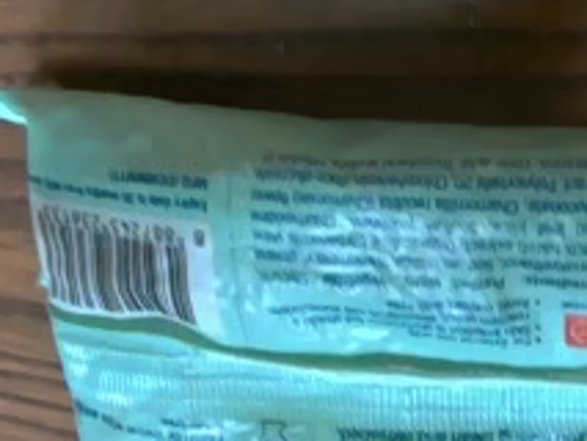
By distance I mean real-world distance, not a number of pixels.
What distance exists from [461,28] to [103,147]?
0.049 metres

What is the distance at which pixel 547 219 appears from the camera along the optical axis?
96 mm

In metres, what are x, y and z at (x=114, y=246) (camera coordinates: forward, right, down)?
(0.117, -0.022, 0.003)

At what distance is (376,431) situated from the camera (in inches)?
4.50

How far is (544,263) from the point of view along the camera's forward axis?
0.098 meters

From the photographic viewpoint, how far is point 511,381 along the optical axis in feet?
0.355

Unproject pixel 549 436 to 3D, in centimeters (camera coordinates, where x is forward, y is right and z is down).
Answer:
(10.9, 3.1, 2.6)

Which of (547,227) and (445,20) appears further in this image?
(445,20)

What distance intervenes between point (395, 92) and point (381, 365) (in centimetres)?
3.7

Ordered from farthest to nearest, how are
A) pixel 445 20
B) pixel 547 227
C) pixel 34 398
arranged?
1. pixel 34 398
2. pixel 445 20
3. pixel 547 227

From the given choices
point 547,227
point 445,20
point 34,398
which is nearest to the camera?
point 547,227

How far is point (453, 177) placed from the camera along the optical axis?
0.327ft

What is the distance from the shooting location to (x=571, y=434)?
108mm

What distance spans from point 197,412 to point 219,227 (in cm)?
2.7

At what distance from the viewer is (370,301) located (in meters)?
0.107

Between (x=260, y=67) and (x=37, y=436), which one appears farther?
(x=37, y=436)

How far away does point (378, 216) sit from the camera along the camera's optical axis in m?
0.103

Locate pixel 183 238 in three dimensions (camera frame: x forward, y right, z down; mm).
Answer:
(112, -13, 2)

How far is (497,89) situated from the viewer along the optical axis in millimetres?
118

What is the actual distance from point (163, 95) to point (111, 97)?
0.54 inches

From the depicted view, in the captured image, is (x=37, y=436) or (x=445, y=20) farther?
(x=37, y=436)

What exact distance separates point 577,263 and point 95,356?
6.5 centimetres

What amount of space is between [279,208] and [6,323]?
0.072m
